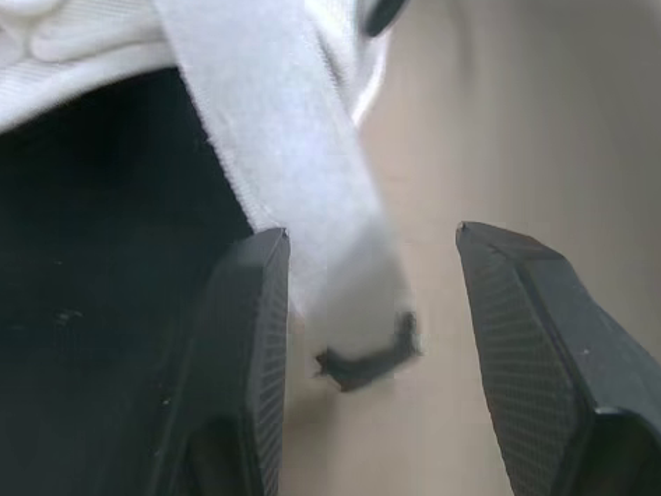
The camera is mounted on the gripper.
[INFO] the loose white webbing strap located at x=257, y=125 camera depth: 0.10 m
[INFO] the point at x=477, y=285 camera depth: 0.09 m
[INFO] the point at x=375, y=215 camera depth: 0.10 m
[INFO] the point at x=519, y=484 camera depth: 0.08 m
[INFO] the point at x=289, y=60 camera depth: 0.10 m
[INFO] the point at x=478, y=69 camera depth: 0.22 m
